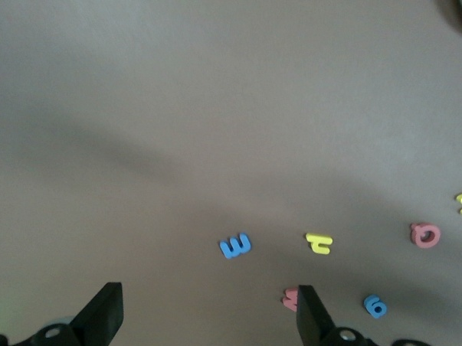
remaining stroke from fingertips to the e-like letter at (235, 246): 0.220 m
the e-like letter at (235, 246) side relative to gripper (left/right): Right
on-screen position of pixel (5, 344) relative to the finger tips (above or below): Below
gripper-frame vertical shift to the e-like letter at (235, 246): 0.034 m down
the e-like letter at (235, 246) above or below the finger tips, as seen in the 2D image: Above
